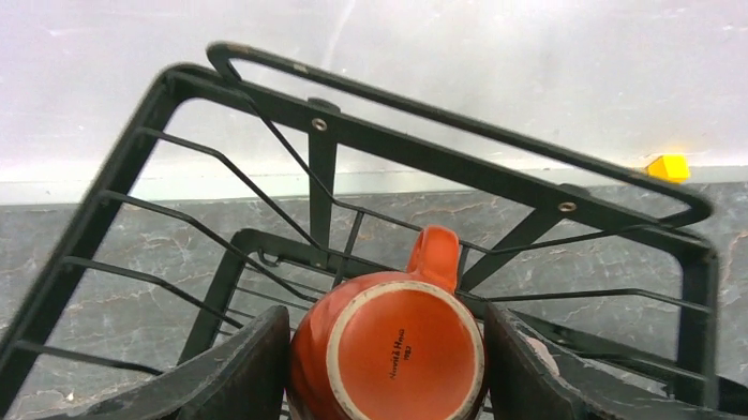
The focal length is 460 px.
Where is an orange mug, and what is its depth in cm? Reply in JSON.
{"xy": [387, 386], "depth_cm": 11.4}
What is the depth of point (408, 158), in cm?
16.9
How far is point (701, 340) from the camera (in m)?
0.154
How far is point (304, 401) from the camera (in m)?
0.125
